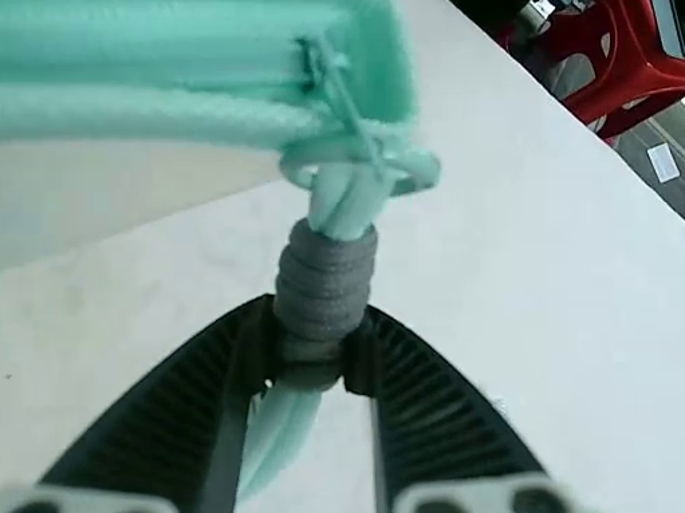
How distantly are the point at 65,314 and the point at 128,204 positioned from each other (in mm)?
62

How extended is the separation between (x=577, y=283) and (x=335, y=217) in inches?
13.89

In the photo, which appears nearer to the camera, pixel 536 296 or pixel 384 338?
pixel 384 338

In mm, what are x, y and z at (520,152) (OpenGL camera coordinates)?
(130, 76, -438)

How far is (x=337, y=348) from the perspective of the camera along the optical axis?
133 millimetres

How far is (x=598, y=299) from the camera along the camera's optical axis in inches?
17.22

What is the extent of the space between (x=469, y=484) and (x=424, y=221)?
0.306 metres

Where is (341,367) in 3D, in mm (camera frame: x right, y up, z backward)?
(0, -25, -134)

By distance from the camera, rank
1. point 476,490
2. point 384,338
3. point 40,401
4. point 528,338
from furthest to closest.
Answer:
point 528,338 > point 40,401 > point 384,338 > point 476,490

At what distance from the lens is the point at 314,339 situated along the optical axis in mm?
130

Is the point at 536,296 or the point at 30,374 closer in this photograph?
the point at 30,374

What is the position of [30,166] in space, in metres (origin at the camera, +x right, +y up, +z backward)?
(-0.149, 0.043, -0.286)

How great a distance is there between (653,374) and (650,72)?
2.998 ft

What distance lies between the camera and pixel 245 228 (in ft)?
1.085

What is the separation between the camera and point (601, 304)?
437 mm

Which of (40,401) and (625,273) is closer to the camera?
(40,401)

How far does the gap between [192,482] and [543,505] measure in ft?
0.155

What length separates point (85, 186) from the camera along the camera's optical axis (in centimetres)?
29.7

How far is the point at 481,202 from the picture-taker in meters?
0.411

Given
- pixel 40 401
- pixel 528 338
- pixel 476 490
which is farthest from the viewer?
pixel 528 338

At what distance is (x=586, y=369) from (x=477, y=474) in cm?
36.2

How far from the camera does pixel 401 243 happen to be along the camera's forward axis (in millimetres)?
374

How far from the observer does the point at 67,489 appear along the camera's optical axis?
0.267 feet
